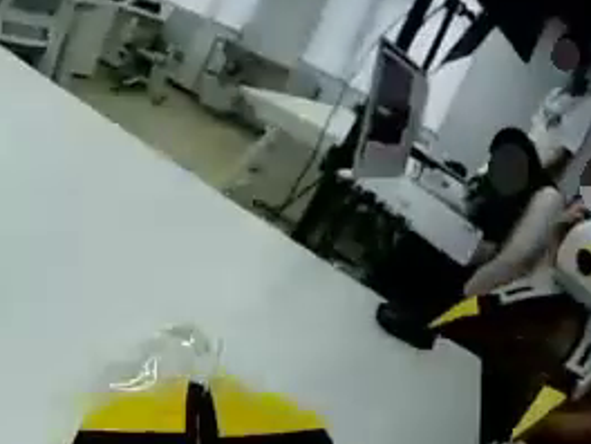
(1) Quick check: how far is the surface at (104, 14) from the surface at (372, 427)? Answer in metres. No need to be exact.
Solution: Approx. 3.87 m.
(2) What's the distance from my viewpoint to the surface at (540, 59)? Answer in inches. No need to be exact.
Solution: Approx. 157 in.
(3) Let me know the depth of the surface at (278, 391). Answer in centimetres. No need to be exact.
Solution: Approx. 41 cm.
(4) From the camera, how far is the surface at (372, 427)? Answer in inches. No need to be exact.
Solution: Approx. 17 in.
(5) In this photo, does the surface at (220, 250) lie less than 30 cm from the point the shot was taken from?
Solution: No.
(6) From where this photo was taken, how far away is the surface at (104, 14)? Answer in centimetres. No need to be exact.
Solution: Approx. 339 cm.
